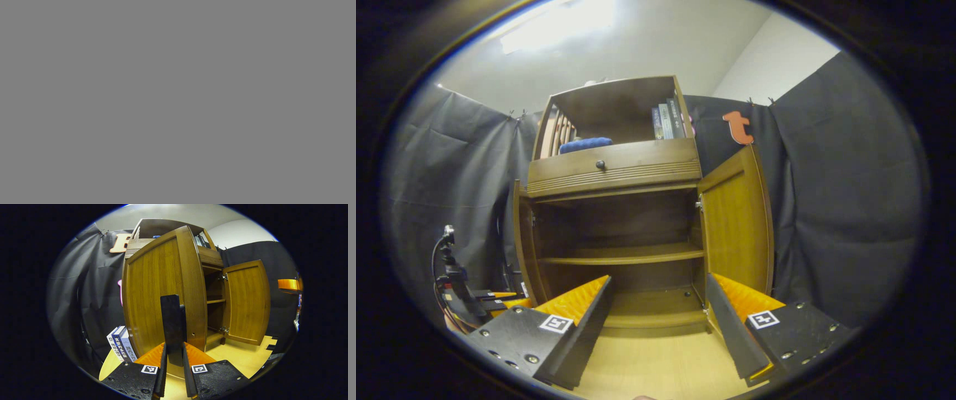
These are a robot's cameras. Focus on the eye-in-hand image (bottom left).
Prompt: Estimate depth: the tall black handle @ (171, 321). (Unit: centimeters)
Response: 11.4 cm

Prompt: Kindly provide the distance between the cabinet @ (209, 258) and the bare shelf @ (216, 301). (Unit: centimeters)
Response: 27.4 cm

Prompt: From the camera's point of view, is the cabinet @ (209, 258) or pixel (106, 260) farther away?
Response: pixel (106, 260)

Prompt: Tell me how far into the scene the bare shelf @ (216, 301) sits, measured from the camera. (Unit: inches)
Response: 16.8 in

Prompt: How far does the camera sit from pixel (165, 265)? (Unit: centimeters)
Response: 16.4 cm

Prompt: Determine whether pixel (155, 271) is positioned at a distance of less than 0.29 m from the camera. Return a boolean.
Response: true

